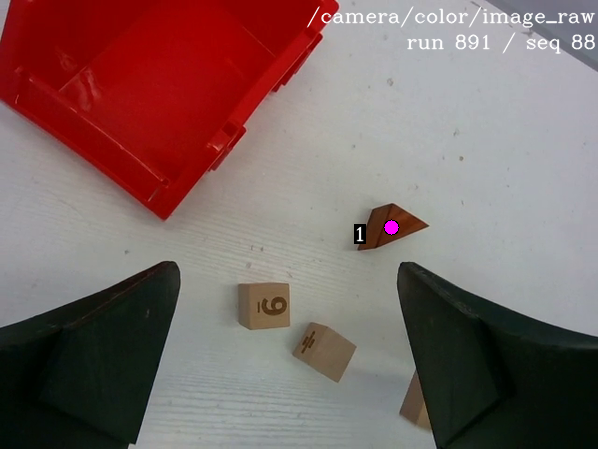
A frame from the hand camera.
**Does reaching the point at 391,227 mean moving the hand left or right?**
I'd say right.

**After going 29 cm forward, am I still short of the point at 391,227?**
No

